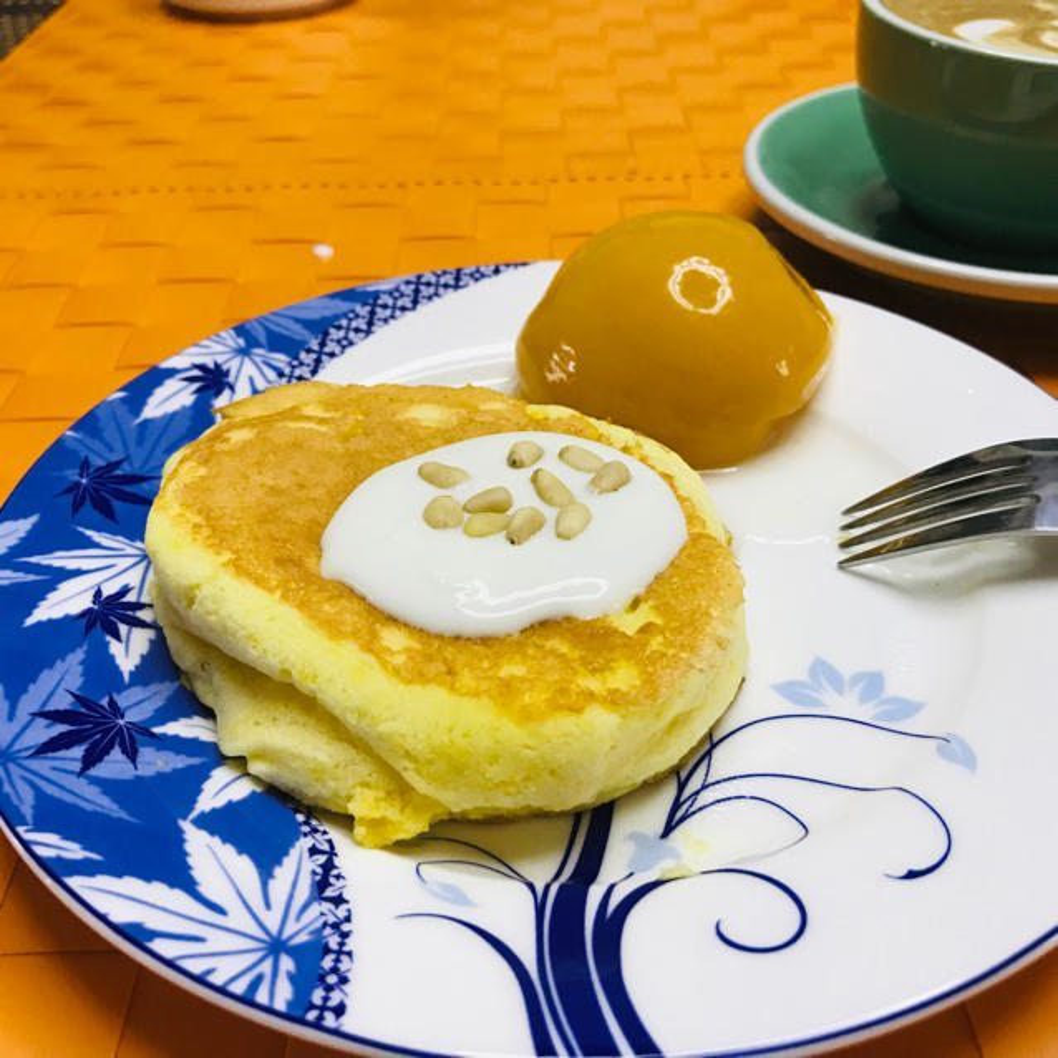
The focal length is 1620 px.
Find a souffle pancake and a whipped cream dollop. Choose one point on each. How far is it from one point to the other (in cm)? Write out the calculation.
Souffle pancake: at (415, 675), depth ≈ 26.8 cm
Whipped cream dollop: at (496, 564), depth ≈ 28.0 cm
Offset across the image ≈ 2.2 cm
Depth offset = 28.0 - 26.8 = 1.2 cm
Straight-line distance = √(offset across the image² + depth offset²) = √(2.2² + 1.2²) = 2.5 cm
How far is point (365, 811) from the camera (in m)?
0.265
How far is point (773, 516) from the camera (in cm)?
34.7
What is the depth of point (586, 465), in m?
0.303
